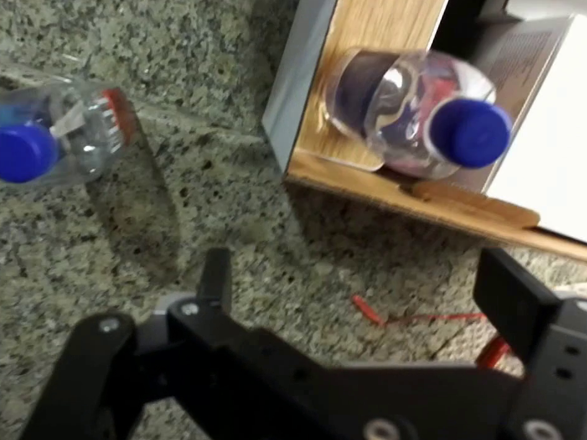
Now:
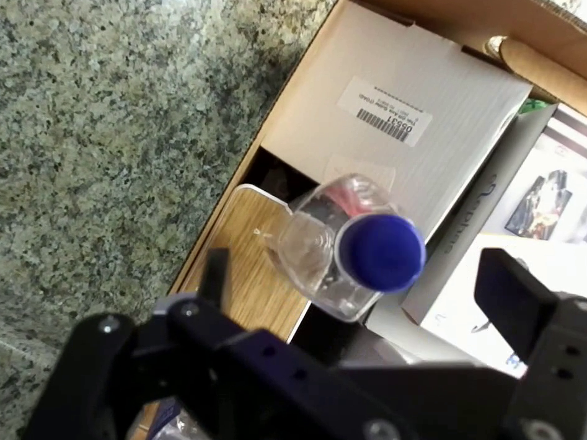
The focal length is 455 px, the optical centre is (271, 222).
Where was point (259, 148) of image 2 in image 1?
out of view
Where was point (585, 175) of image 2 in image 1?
out of view
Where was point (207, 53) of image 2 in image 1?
out of view
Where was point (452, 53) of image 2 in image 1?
out of view
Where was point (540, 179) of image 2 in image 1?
out of view
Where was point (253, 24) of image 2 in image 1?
out of view
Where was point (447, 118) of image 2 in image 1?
out of view
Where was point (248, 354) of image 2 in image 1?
on the gripper
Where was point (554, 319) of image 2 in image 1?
on the gripper
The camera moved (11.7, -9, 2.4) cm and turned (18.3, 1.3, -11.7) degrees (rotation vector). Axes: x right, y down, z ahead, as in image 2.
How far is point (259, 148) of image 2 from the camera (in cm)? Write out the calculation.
Match in image 1: out of view, so can't triangulate
Depth ≈ 37.1 cm
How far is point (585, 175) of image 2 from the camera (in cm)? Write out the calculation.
Match in image 1: out of view, so can't triangulate
Depth ≈ 30.4 cm
